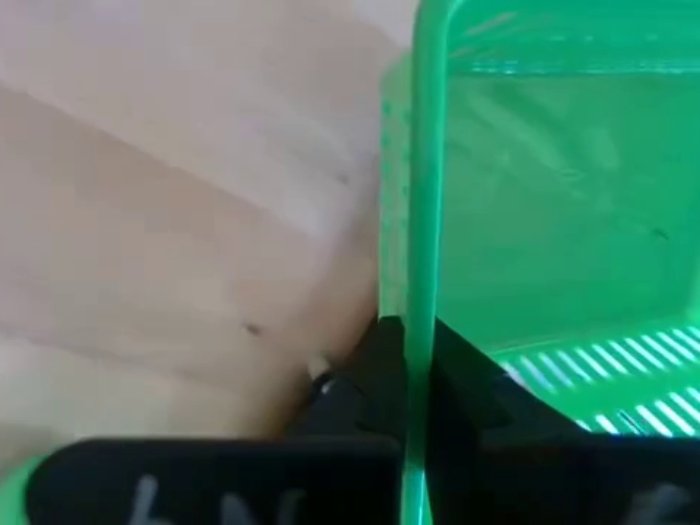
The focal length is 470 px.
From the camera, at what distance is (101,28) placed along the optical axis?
179 millimetres

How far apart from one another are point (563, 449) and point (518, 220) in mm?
193

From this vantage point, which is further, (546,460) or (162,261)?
(162,261)

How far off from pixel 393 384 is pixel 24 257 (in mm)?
195

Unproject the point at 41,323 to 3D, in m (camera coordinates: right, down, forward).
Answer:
(-0.139, 0.027, 0.213)

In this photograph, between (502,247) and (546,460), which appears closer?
(546,460)

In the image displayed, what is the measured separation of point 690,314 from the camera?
0.266 m

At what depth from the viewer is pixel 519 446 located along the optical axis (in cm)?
5.1

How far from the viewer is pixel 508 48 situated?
0.578 ft

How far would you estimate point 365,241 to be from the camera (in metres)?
0.256

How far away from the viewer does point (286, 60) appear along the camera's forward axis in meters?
0.207

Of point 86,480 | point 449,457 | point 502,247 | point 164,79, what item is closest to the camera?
point 86,480

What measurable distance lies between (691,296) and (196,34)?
0.293m

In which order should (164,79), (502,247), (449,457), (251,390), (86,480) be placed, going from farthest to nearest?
(251,390)
(502,247)
(164,79)
(449,457)
(86,480)

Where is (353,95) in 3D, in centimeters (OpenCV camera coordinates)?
(0.2, -8.0, 22.3)

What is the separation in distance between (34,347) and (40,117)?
0.104m

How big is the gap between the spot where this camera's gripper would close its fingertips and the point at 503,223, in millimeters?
129

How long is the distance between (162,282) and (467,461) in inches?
7.69

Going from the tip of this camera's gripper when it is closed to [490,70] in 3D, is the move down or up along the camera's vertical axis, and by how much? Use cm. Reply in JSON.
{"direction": "up", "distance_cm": 9.6}

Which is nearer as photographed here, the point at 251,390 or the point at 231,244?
the point at 231,244

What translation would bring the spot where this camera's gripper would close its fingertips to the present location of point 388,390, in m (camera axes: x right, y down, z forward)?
(-0.006, 0.001, -0.040)

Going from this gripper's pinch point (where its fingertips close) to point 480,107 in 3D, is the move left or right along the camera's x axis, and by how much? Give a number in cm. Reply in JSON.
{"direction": "right", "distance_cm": 4.3}

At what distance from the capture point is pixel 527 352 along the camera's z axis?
0.784ft

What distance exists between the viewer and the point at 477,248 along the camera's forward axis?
0.713 ft

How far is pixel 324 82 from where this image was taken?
216mm

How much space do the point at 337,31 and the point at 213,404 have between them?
202 mm

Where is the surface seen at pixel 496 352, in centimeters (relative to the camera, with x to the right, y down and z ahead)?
(7.5, 4.5, 23.8)
